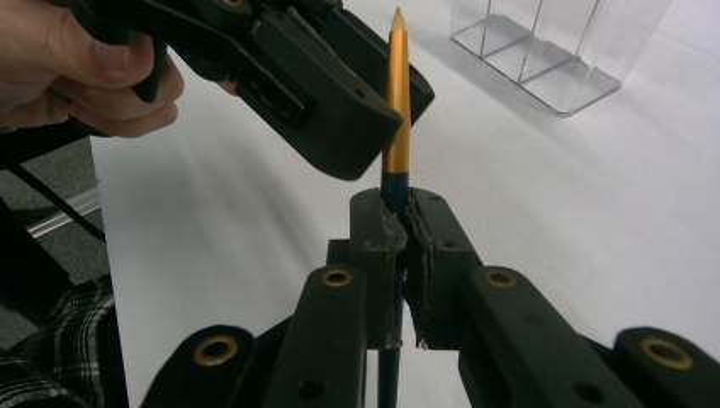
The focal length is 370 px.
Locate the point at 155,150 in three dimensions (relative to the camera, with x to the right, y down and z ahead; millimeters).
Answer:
(-153, -40, 275)

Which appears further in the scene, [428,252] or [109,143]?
[109,143]

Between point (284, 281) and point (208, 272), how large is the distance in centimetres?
4.7

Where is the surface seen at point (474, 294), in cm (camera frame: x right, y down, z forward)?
(2.1, 1.7, 6.8)

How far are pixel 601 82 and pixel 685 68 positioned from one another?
0.239 feet

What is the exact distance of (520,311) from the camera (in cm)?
6.1

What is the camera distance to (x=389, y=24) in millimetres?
337

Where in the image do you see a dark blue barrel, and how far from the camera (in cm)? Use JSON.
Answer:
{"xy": [388, 376], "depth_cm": 10.0}

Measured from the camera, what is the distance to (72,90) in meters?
0.139

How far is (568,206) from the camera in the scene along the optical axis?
0.690 ft

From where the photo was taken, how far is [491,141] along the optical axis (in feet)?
0.801

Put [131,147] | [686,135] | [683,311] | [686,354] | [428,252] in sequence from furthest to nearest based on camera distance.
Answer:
1. [131,147]
2. [686,135]
3. [683,311]
4. [428,252]
5. [686,354]

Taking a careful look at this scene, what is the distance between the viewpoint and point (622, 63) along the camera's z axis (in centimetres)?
24.0

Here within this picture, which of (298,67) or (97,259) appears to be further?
(97,259)

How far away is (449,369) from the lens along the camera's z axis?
0.169 m

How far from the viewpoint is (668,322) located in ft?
0.557

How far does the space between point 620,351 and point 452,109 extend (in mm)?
230
